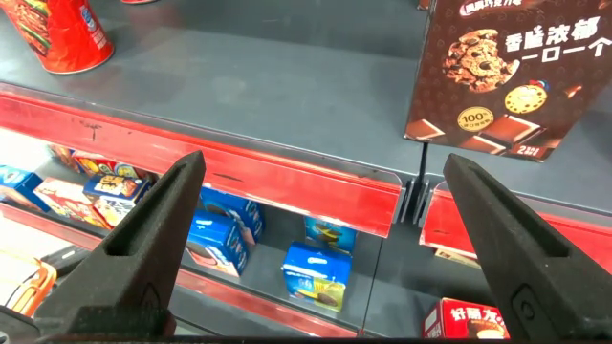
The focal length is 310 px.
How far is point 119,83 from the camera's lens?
0.284 m

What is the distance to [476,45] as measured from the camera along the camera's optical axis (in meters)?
0.157

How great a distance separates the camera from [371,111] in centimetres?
23.7

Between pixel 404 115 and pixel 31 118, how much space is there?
0.338m

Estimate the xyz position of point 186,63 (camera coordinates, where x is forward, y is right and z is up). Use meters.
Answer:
(0.297, -0.112, 0.103)

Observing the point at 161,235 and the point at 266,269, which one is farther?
the point at 266,269

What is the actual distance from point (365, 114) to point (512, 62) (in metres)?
0.099

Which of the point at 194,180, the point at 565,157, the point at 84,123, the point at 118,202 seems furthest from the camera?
the point at 118,202

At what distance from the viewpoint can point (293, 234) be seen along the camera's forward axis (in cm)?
60.6

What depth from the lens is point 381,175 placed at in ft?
0.662

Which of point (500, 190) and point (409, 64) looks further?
point (409, 64)

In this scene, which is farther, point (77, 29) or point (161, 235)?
point (77, 29)

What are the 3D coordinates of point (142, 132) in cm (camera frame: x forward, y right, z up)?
(24.7, -12.9, 3.1)

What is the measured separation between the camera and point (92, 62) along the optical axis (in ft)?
0.986

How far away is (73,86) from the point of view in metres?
0.285

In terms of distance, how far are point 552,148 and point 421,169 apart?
76 millimetres

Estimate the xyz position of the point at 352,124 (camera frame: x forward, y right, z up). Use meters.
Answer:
(0.230, 0.035, 0.034)

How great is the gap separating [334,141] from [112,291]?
17.3 centimetres

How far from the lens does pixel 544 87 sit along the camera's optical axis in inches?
6.36

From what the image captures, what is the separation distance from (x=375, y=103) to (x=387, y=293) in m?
0.404

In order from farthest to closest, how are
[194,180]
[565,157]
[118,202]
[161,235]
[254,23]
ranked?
[118,202]
[254,23]
[565,157]
[194,180]
[161,235]

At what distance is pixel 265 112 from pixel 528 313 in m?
0.206

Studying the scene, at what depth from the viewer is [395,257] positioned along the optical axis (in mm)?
574
